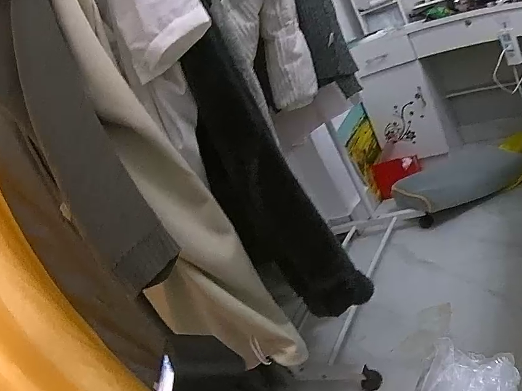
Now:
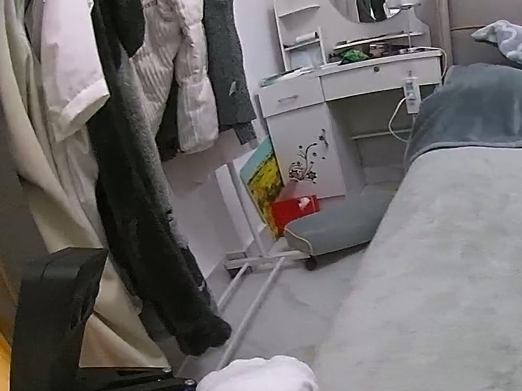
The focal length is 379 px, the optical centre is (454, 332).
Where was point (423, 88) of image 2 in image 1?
[520, 39]
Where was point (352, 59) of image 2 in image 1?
[437, 16]
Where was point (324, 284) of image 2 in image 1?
[447, 241]
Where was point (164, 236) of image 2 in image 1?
[291, 179]
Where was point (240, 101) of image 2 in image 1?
[341, 53]
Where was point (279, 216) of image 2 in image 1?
[382, 178]
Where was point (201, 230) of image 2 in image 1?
hidden
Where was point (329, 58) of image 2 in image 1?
[410, 18]
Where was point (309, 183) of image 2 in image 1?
[408, 143]
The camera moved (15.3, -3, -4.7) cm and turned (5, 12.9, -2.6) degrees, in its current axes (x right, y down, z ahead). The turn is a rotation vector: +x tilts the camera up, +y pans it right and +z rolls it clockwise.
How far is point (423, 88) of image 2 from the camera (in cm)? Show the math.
In image 1: (520, 39)
Lens distortion: too large to triangulate
Depth by eye ≈ 123.0 cm
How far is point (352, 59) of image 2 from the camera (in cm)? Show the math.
In image 1: (437, 16)
Lens distortion: too large to triangulate
Depth by eye ≈ 122.7 cm
